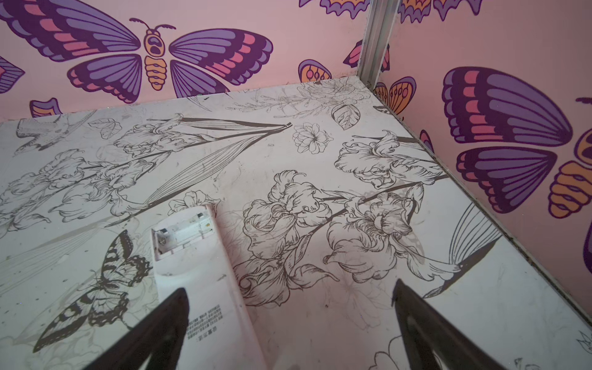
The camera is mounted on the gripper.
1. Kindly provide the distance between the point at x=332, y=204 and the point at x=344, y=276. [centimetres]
7.0 cm
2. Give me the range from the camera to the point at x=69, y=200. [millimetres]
234 mm
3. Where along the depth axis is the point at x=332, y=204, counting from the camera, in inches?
8.9 in
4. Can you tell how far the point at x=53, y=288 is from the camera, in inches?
6.9 in
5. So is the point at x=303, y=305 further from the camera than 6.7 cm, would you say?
yes
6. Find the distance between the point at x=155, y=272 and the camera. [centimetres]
16.5 cm
